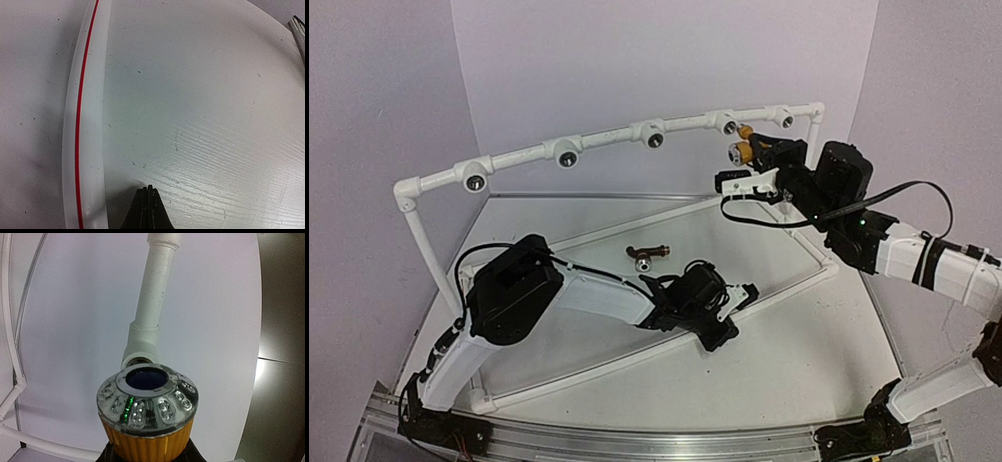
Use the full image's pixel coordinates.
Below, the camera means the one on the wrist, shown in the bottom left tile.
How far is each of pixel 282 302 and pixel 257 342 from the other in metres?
0.344

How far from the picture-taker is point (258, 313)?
0.595 m

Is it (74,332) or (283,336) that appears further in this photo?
(283,336)

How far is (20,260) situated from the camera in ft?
1.131

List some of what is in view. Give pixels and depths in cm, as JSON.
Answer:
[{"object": "white pipe socket", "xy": [139, 350], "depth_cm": 16.0}]

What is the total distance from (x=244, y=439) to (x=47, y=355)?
919mm

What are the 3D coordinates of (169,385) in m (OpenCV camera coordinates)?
(0.008, 0.015, 0.063)

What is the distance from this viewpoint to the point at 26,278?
1.344ft

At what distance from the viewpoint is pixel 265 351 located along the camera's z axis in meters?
0.637

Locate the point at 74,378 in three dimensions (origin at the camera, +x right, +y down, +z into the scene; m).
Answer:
(-0.241, 0.099, 0.487)

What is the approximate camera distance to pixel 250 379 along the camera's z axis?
0.588m

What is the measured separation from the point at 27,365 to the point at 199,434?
0.681 meters

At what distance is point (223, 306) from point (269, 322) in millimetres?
311

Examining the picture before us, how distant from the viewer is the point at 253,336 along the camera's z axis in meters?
0.589

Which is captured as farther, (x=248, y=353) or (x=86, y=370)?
(x=248, y=353)

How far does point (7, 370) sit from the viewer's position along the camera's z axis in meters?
0.370

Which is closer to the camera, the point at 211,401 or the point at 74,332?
the point at 74,332

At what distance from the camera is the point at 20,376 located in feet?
1.379
